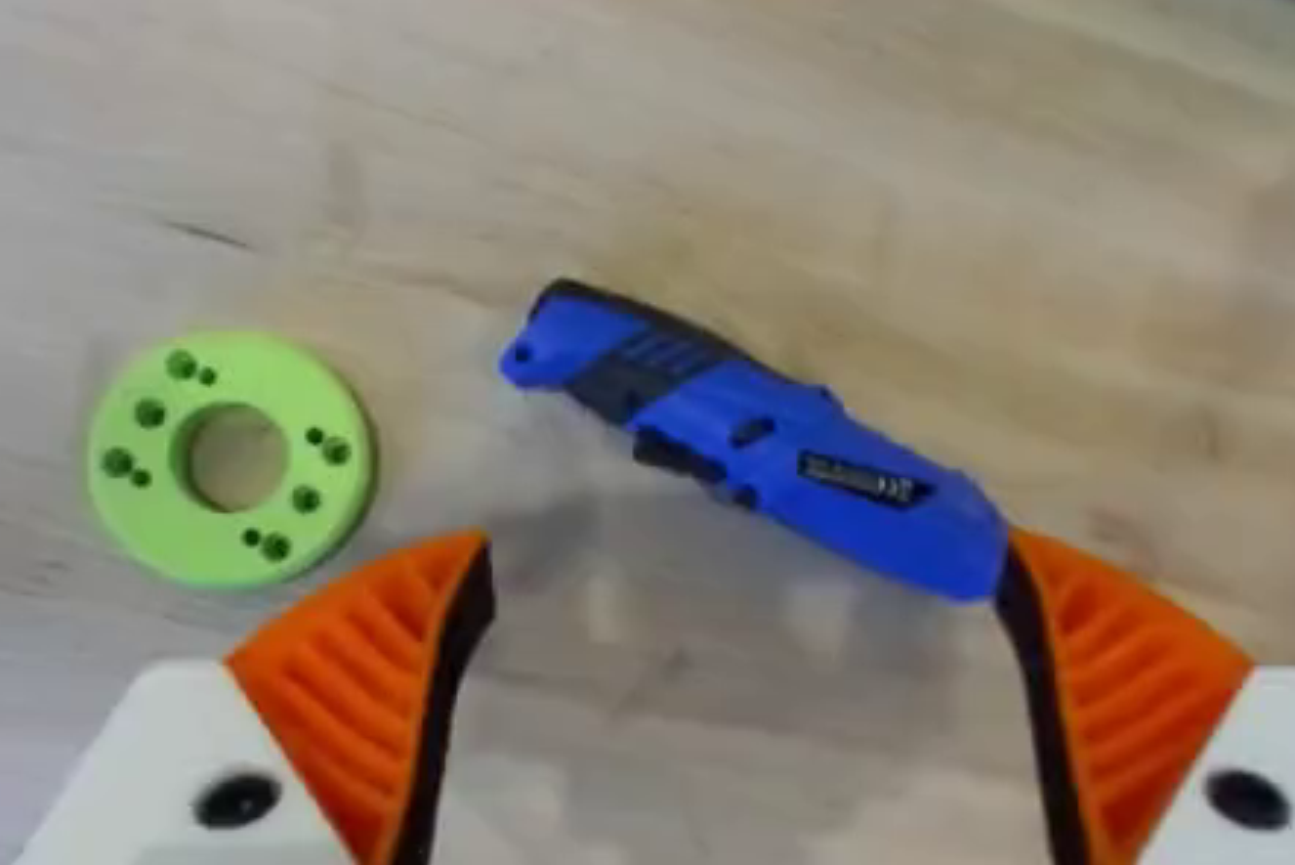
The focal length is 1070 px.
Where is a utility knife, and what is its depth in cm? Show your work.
Pixel: (748, 476)
Edge pixels: (736, 502), (795, 381)
Apparent span = √((795 − 736)² + (502 − 381)²) = 135 px
Actual span ≈ 4.8 cm
Distance from the camera = focal length × actual span ÷ apparent span = 1070 × 4.8 ÷ 135 = 38.0 cm
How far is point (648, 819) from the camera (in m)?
0.40
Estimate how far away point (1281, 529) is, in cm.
45.9
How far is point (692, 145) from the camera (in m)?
0.42
